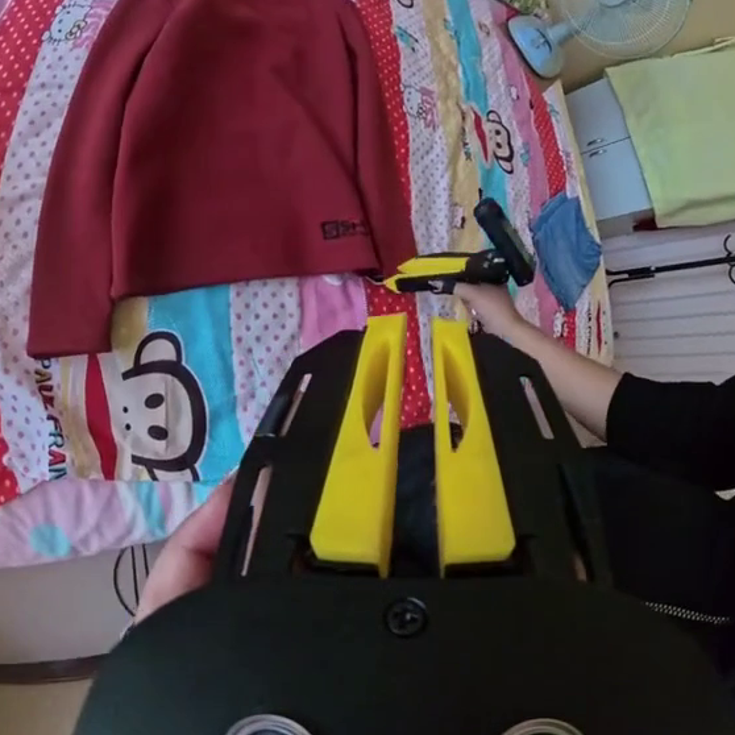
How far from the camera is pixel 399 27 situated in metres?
0.77

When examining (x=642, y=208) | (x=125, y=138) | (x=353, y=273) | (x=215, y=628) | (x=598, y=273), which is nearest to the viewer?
(x=215, y=628)

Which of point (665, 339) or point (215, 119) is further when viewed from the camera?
point (665, 339)

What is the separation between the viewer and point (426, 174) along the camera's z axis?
0.83m

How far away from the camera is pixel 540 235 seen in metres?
1.09

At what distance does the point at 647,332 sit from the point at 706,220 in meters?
1.00

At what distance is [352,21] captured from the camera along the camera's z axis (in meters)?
0.65

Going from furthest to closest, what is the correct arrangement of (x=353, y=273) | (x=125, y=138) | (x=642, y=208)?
(x=642, y=208) → (x=353, y=273) → (x=125, y=138)

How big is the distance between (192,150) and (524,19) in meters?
1.56

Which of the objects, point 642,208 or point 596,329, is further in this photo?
point 642,208

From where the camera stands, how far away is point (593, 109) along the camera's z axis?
186.5cm

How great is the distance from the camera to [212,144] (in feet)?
1.77

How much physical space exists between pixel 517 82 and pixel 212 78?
114.6 cm

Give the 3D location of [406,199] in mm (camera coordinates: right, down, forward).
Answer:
(83, -387, 800)

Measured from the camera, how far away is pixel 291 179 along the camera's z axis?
627mm

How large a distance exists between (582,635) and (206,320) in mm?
625

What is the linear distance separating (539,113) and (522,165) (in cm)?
34.0

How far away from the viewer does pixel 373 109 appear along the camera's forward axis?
0.69 m

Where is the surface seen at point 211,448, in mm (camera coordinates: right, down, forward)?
(-256, 134, 582)

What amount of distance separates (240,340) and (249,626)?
603mm

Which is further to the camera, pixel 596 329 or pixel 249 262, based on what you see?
pixel 596 329

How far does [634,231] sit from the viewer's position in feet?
7.38

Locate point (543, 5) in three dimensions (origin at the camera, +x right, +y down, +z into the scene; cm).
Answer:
(75.7, -167.8, 106.3)
